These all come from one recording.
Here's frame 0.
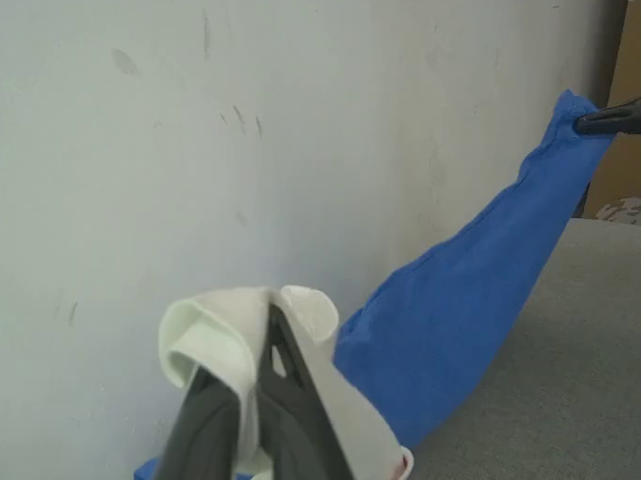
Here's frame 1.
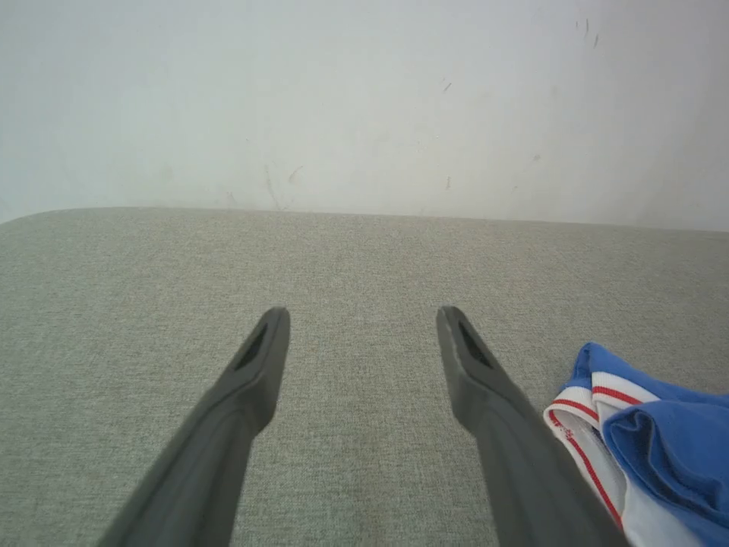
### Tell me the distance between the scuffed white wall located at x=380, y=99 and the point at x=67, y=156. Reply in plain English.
Measured point to point, the scuffed white wall located at x=380, y=99 and the point at x=67, y=156 are 45.0 centimeters apart.

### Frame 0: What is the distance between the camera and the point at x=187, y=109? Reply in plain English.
The range from the camera to the point at x=187, y=109 is 29.1 centimeters.

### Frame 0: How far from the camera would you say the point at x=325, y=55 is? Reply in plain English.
The camera sees the point at x=325, y=55 at a depth of 36.3 centimeters.

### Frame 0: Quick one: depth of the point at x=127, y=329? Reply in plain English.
In camera coordinates, the point at x=127, y=329 has a depth of 30.4 centimeters.

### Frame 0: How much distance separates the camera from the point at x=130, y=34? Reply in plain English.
The camera depth at the point at x=130, y=34 is 25.1 centimeters.

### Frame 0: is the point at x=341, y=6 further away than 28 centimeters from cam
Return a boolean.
True

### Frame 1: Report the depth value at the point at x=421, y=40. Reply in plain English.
From the lens, the point at x=421, y=40 is about 44.9 centimeters away.

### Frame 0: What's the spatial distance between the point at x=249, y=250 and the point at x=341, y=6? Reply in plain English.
A string stretched from the point at x=249, y=250 to the point at x=341, y=6 would measure 20.1 centimeters.

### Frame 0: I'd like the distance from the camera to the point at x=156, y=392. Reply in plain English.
The point at x=156, y=392 is at a depth of 33.6 centimeters.

